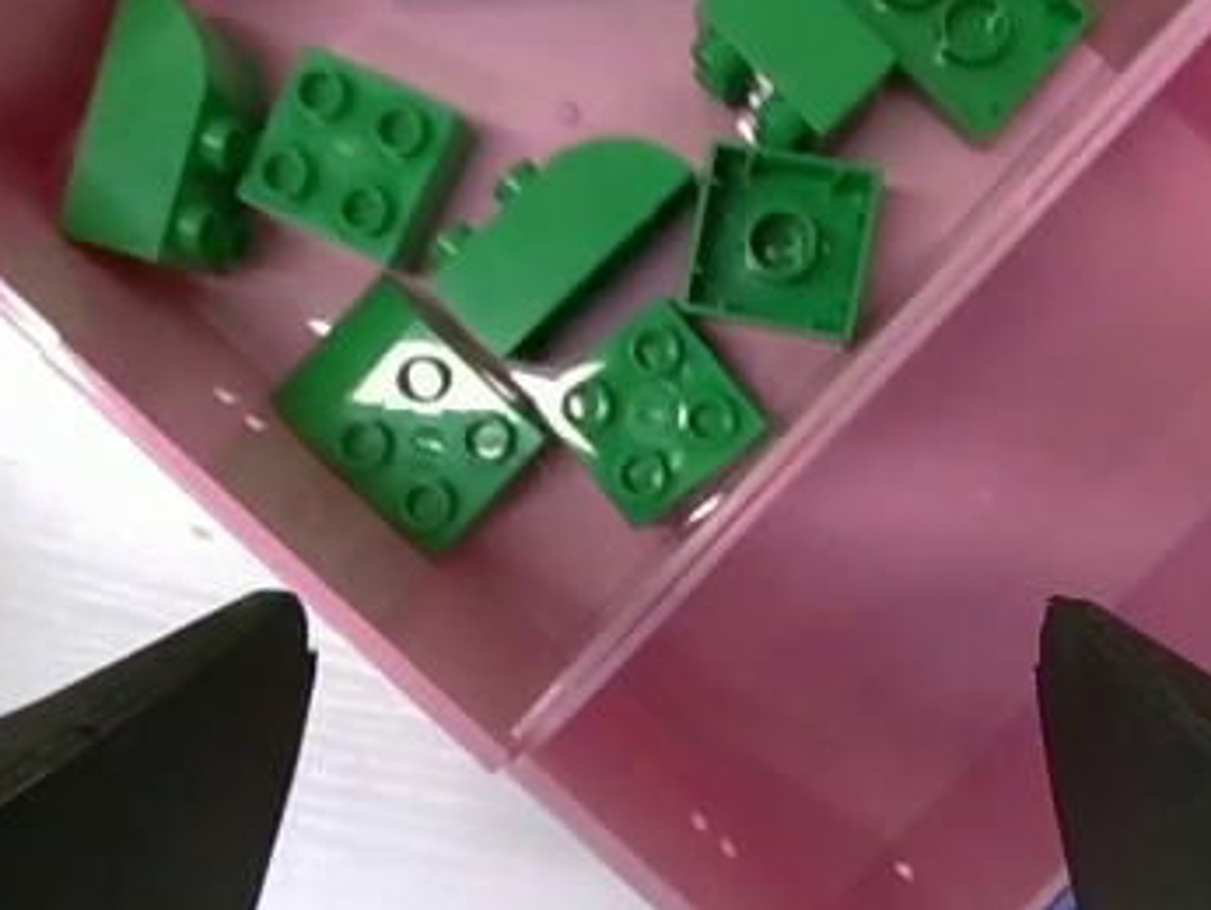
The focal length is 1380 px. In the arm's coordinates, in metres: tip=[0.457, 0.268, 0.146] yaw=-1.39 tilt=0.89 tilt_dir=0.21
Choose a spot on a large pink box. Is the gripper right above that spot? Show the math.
Large pink box: pixel (1198, 327)
Spot straight below the gripper: (694, 592)
Gap right in the picture ≈ 0.094 m
Gap up in the picture ≈ 0.047 m
Picture right, in the arm's axes = (cos(yaw), sin(yaw)) = (cos(-1.39), sin(-1.39)) = (0.180, -0.984)
Picture up, in the arm's axes = (-sin(yaw), cos(yaw)) = (0.984, 0.180)
Move = gap right · picture right + gap up · picture up = 0.094 · (0.180, -0.984) + 0.047 · (0.984, 0.180) = (0.063, -0.084) m
Target = tip + move = (0.457, 0.268) + (0.063, -0.084) = (0.520, 0.184) m
Length of the move = √(0.063² + (-0.084)²) = 0.105 m
Lined up (within 0.02 m)? 0.105 ≥ 0.02, so no
